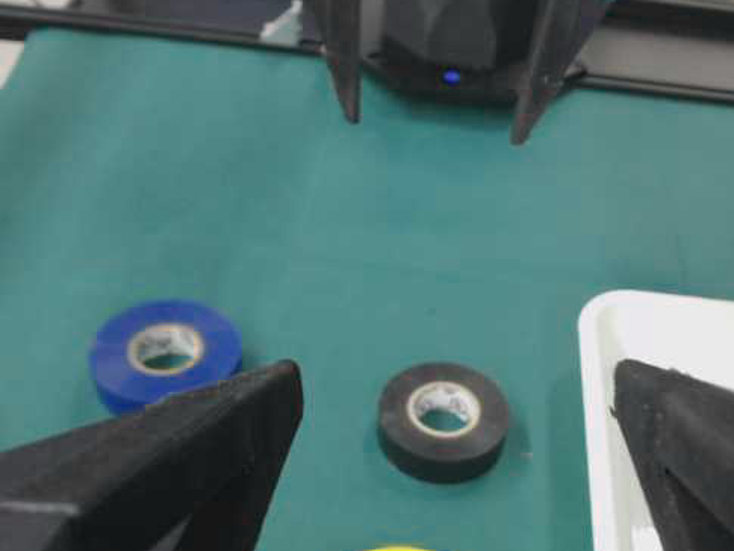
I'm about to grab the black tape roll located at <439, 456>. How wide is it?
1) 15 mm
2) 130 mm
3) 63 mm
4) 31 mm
3
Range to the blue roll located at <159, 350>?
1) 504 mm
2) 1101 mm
1
